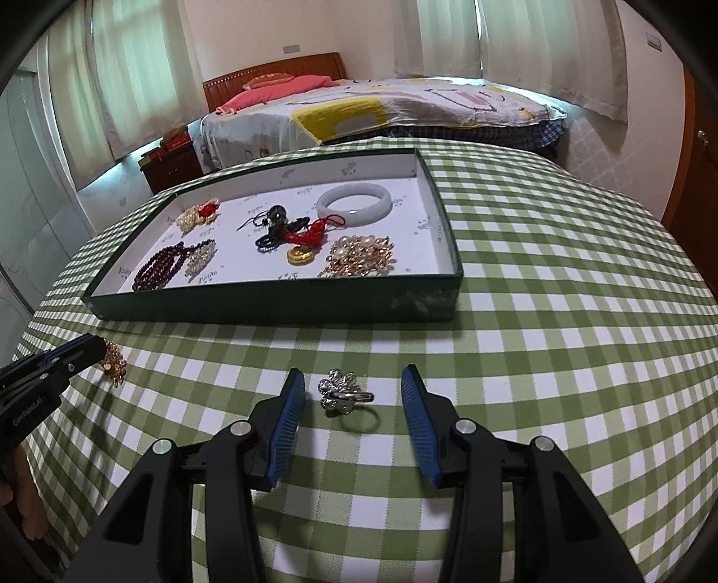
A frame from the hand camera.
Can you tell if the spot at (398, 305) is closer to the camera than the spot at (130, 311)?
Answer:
yes
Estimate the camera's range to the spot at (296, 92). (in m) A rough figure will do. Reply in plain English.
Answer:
1.56 m or so.
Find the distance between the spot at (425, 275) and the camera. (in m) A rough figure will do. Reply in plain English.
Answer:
Approximately 0.12 m.
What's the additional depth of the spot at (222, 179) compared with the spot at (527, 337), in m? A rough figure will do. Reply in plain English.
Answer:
Approximately 0.16 m.
